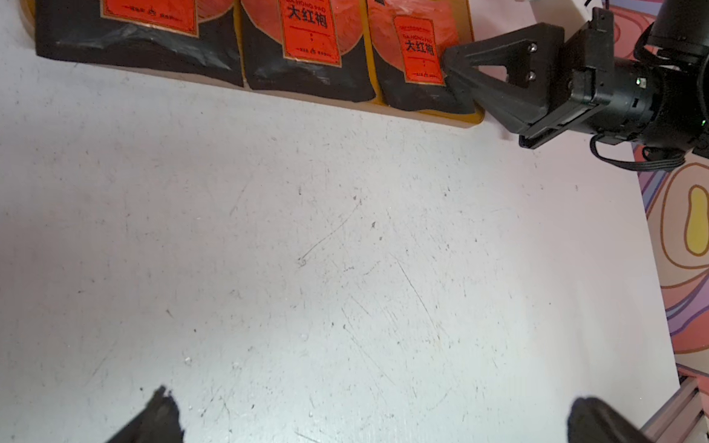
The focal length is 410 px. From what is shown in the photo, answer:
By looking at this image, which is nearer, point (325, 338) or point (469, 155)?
point (325, 338)

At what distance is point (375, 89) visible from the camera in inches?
10.15

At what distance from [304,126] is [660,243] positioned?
628 mm

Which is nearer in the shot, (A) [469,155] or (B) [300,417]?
(B) [300,417]

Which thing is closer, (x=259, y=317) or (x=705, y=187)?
(x=259, y=317)

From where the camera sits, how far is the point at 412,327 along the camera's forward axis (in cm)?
26.0

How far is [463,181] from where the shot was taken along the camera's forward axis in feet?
1.03

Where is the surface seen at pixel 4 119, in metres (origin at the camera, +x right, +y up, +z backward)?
(-0.128, 0.035, -0.153)

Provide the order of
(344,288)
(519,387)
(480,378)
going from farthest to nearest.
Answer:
(519,387)
(480,378)
(344,288)

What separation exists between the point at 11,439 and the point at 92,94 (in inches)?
4.71

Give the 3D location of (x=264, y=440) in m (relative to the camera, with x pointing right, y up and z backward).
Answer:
(-0.041, -0.094, -0.196)

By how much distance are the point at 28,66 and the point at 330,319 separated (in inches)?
6.61

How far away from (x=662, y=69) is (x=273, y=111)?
0.29 m

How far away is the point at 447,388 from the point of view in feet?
0.89

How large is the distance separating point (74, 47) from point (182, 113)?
46mm

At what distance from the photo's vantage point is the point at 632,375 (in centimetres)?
44.6

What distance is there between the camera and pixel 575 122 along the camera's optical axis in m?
0.28

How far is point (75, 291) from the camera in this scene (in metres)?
0.16

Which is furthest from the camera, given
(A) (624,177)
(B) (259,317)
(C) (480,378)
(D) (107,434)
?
(A) (624,177)

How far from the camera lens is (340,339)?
0.745 feet

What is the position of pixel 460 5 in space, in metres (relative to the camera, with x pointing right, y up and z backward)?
(0.090, 0.172, -0.329)

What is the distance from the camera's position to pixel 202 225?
19.1 cm

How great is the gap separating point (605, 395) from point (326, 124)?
0.38 meters
